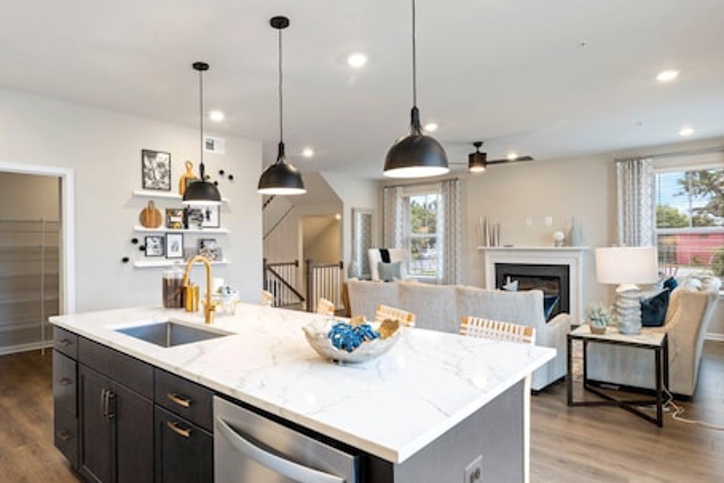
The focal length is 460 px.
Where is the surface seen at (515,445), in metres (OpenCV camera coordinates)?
(0.54, 0.73, 1.72)

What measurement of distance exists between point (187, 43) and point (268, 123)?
1986 mm

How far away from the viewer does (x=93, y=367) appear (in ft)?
7.07

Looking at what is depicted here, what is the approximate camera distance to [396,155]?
6.99ft

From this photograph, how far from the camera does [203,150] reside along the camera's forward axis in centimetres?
503

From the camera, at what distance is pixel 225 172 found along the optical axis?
5.28m

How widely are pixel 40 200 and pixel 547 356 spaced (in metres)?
6.21

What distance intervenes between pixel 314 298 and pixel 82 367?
6505 mm

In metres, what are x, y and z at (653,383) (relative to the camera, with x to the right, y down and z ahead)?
(2.36, 1.17, 4.09)

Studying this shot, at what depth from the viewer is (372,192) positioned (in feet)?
31.4

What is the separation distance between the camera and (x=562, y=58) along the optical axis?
141 inches

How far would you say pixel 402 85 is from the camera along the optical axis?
3.99 meters

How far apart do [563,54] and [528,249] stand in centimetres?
462

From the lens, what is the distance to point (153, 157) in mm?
4583

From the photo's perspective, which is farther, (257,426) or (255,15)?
(255,15)

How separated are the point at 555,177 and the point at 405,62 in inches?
201

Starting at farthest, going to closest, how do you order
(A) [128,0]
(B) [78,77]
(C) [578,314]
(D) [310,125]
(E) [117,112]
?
(C) [578,314]
(D) [310,125]
(E) [117,112]
(B) [78,77]
(A) [128,0]

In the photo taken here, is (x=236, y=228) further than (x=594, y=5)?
Yes

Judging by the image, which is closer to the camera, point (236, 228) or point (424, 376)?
point (424, 376)

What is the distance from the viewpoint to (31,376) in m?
4.27

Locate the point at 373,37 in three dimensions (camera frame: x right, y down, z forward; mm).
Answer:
(60, -1317, 3043)

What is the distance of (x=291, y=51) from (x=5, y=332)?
4992 millimetres

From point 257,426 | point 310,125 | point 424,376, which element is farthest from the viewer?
point 310,125
